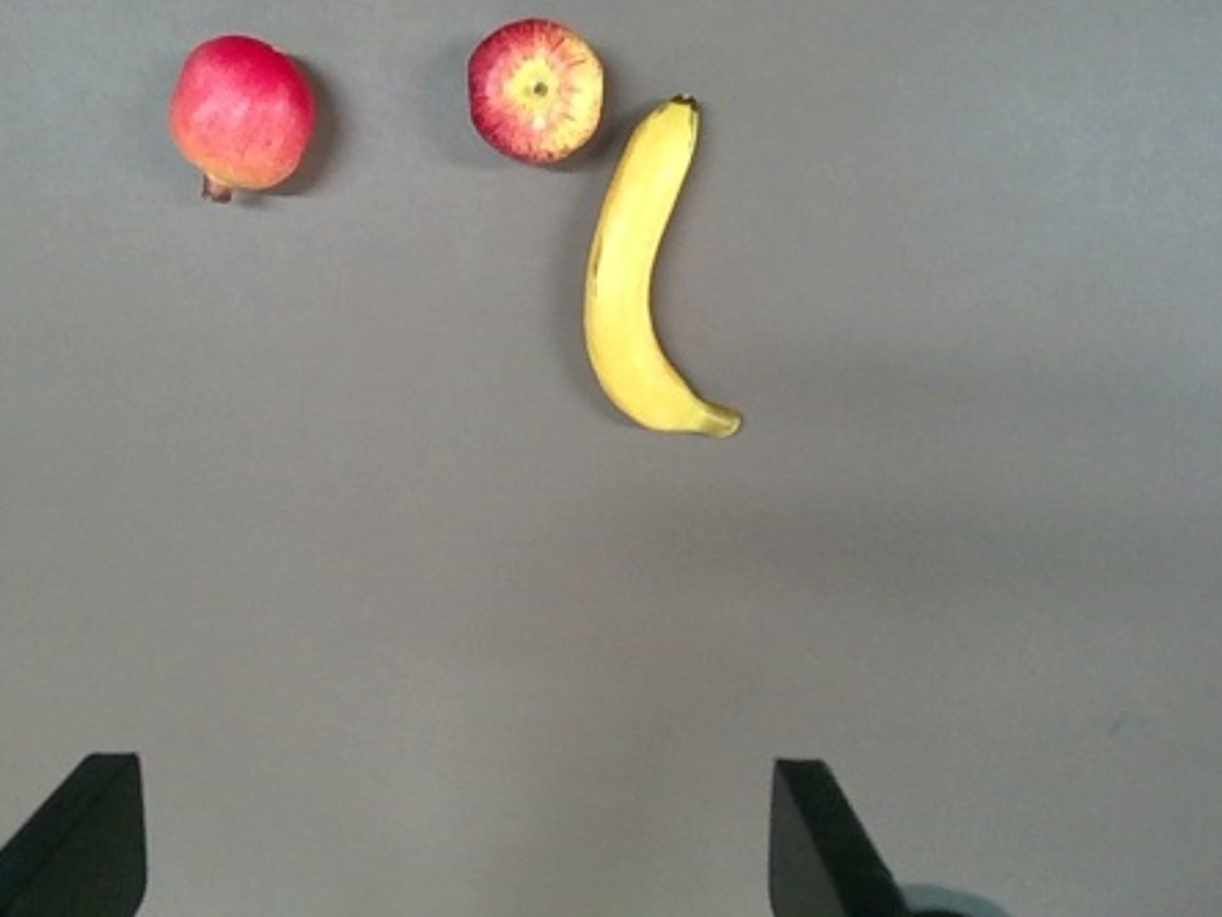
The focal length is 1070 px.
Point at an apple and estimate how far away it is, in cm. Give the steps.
Position in the image: (535, 81)
Opposite edges: (535, 17), (535, 163)
Size in pixels = 163 - 17 = 146 px
Real size ~ 7.2 cm
Distance from the camera = focal length * real size / size in pixels = 1070 * 7.2 / 146 = 52.8 cm
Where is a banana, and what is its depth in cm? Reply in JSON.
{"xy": [634, 370], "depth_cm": 59.8}
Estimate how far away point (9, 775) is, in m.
0.700
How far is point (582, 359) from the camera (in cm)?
63.1
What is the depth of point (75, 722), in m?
0.690
